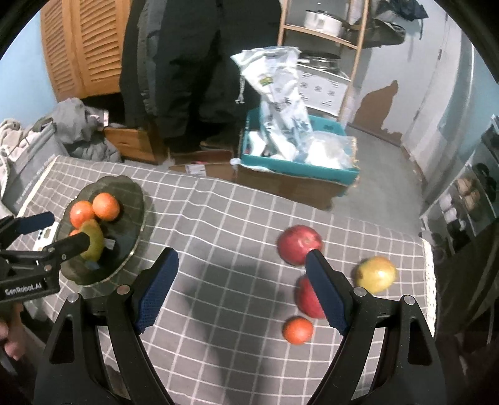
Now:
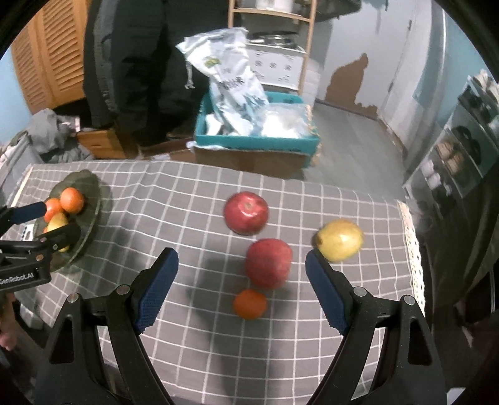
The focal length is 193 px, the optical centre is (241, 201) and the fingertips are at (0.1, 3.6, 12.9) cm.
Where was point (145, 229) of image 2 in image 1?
[196, 252]
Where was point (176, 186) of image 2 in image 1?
[228, 209]
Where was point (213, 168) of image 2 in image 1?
[267, 195]
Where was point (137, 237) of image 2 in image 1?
[188, 260]
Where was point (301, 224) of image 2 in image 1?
[343, 257]
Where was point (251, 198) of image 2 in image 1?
[311, 234]
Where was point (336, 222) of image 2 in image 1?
[376, 259]
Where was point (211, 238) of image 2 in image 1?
[263, 266]
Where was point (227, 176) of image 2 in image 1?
[281, 205]
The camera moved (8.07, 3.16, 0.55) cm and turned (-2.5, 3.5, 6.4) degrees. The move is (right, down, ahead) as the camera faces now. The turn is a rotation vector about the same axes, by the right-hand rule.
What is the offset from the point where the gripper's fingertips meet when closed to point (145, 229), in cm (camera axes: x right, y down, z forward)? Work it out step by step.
Match in image 1: (196, 252)
Lens distortion: too large to triangulate
Depth by eye ≈ 29.8 cm
Right of the camera ≈ -16.3 cm
Down from the camera ≈ 4.7 cm
Offset = (right, down, depth) − fingertips = (-16.3, 4.7, 29.8) − (0.1, 3.6, 12.9) = (-16.4, 1.1, 16.9) cm
Between the fingers? no
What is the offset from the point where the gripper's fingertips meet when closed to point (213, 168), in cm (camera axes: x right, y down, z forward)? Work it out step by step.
Match in image 1: (267, 195)
Lens distortion: small
Without the rotation = (267, 195) rotated by (2.5, -3.5, -6.4) degrees = (254, 184)
Parallax in x = 254 − 213 = 41 px
Pixels from centre = 254 − 241 = 13 px
Depth = (focal length × move right − pixels from centre × move ahead) / parallax = (193 × 8.07 − 13 × 0.55) / 41 = (1557.51 − 7.15) / 41 = 1550.36 / 41 = 37.8 cm
Right of the camera ≈ -5.6 cm
Down from the camera ≈ -6.7 cm
Offset = (right, down, depth) − fingertips = (-5.6, -6.7, 37.8) − (0.1, 3.6, 12.9) = (-5.7, -10.3, 24.9) cm
Between the fingers? no
